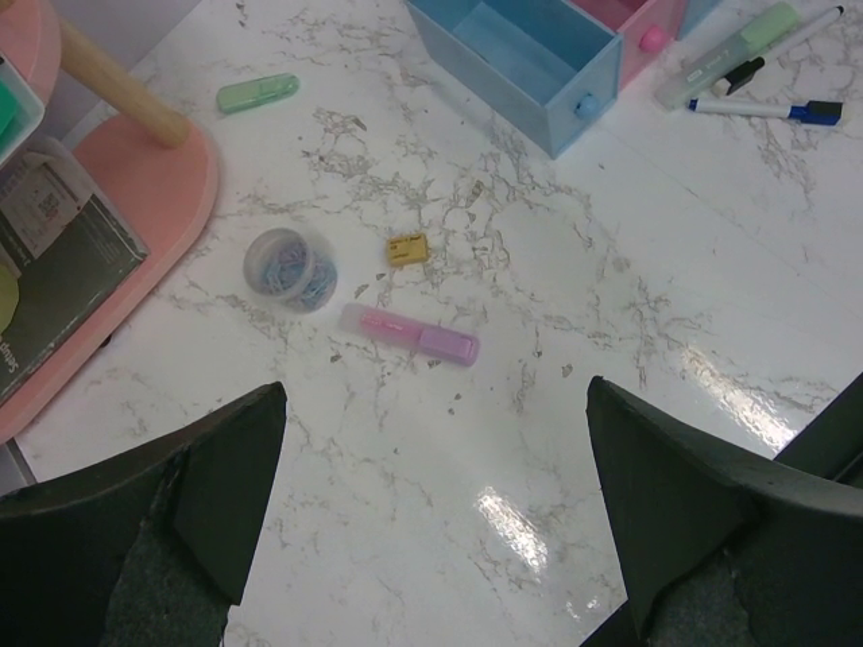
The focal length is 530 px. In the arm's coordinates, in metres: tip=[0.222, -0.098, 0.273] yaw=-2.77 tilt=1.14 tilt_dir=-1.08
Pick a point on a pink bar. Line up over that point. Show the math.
Pink bar: at (411, 336)
Spot straight below the gripper: (527, 434)
Gap right in the image ≈ -0.087 m
Gap up in the image ≈ 0.078 m
Image right, in the arm's axes = (cos(yaw), sin(yaw)) = (cos(-2.77), sin(-2.77)) = (-0.932, -0.363)
Image up, in the arm's axes = (-sin(yaw), cos(yaw)) = (0.363, -0.932)
Move = gap right × image right + gap up × image up = -0.087 × (-0.932, -0.363) + 0.078 × (0.363, -0.932) = (0.109, -0.041) m
Target = tip + move = (0.222, -0.098) + (0.109, -0.041) = (0.331, -0.139) m
Length of the move = √(0.109² + (-0.041)²) = 0.116 m
Lined up already (within 0.02 m)? 0.116 ≥ 0.02, so no
